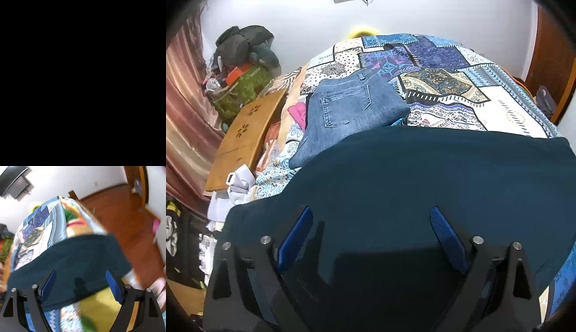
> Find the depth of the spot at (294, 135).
14.5 inches
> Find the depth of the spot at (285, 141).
14.3 inches
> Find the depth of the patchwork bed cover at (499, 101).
10.9 inches
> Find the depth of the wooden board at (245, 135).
18.1 inches
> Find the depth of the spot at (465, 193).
5.0 inches
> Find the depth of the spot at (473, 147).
6.2 inches
